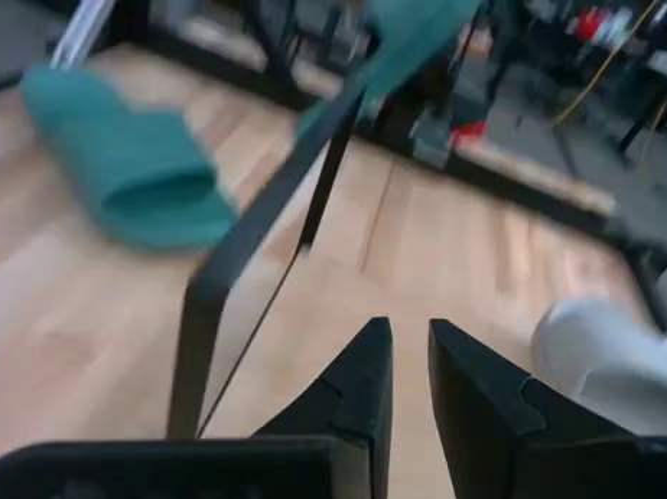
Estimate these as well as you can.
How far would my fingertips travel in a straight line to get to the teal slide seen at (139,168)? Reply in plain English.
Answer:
Something like 31.5 centimetres.
